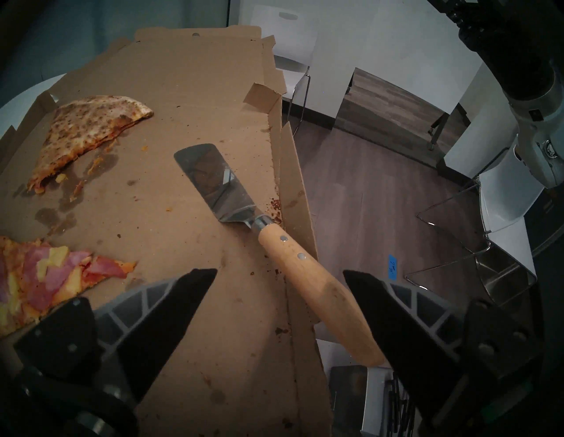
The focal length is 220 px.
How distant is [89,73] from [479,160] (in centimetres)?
243.9

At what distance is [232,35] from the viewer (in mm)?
596

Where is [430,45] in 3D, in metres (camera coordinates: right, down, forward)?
(1.284, -1.468, 1.456)

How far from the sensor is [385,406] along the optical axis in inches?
18.51

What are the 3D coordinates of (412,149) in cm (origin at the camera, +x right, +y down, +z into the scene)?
(125.7, -65.0, 192.4)

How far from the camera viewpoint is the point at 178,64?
440 mm

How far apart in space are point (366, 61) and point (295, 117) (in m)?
0.82

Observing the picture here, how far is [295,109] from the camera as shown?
1.76 metres

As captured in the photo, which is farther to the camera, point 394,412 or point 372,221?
point 372,221

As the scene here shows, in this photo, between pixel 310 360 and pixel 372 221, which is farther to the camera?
pixel 372 221

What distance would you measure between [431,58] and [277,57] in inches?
55.26

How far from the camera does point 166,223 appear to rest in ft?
0.68

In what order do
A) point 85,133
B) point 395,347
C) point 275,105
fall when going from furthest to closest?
point 275,105, point 85,133, point 395,347

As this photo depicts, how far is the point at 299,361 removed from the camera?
5.94 inches

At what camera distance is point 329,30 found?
1273 mm

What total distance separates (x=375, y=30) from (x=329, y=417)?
2.20 meters

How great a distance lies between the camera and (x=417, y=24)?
132.6 centimetres

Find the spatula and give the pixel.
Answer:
(317, 290)
